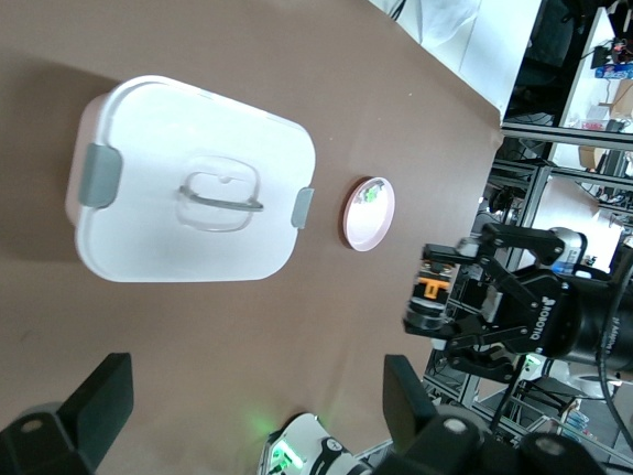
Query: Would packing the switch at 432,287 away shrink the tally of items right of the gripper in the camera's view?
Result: yes
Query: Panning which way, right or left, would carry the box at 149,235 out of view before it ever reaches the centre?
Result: right
